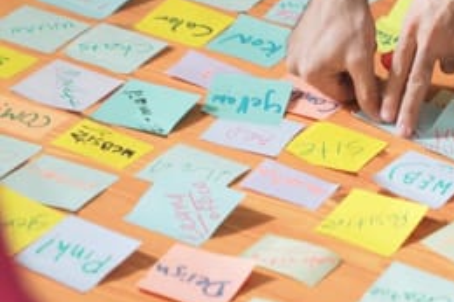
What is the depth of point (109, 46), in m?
2.537
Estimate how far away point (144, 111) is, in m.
2.455
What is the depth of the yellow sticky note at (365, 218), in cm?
233.0
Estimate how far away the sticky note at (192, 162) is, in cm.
238.3
